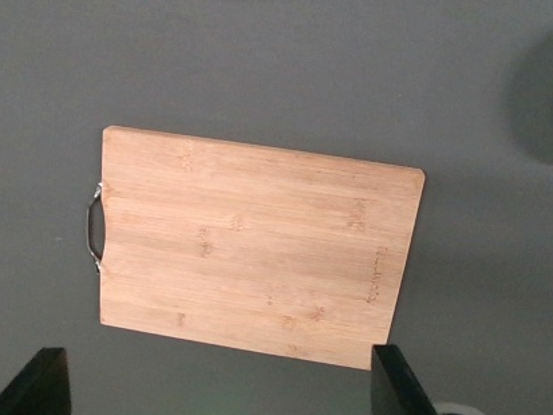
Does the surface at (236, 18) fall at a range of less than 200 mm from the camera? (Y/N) N.
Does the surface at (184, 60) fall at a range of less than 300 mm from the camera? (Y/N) N.
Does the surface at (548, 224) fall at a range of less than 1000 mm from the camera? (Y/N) Y.
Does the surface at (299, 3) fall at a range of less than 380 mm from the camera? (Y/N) N.
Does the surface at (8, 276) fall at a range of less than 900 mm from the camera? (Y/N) Y.
